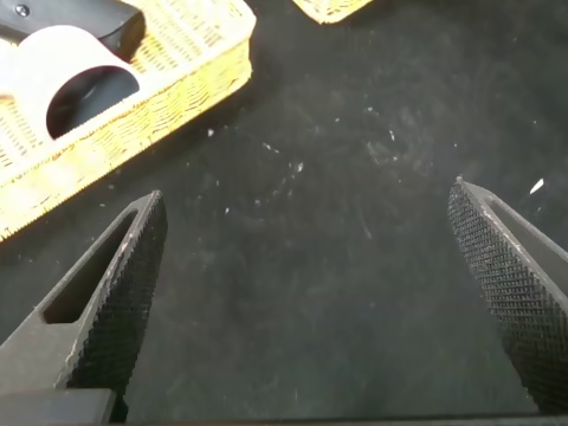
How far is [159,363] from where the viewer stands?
0.290 metres

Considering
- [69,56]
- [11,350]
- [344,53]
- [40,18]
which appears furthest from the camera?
[344,53]

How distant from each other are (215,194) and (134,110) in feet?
0.317

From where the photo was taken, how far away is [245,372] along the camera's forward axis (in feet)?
0.964

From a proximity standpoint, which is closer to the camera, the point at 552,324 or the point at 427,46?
the point at 552,324

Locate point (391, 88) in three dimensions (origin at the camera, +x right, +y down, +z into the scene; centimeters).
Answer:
(11.3, -13.2, 40.3)

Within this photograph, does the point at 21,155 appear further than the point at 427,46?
No

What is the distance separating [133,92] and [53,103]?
6.1cm

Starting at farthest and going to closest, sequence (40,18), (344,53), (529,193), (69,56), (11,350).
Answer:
(344,53)
(529,193)
(40,18)
(69,56)
(11,350)

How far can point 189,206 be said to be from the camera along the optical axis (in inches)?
13.22

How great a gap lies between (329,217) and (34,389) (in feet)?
0.971

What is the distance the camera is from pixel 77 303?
0.081 metres

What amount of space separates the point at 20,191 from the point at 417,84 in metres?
0.382

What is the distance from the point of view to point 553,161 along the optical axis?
0.387 meters

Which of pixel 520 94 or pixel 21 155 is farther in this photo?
pixel 520 94

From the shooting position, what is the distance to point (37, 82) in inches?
10.52

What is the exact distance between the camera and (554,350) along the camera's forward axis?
7.7 centimetres

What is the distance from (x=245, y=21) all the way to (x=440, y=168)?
0.744 ft

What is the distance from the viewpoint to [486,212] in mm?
100

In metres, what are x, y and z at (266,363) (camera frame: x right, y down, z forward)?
(-0.013, 0.117, 0.297)

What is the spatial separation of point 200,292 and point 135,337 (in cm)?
22.2

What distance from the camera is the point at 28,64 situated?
0.270m

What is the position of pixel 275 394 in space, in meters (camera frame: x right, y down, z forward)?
(-0.007, 0.138, 0.290)
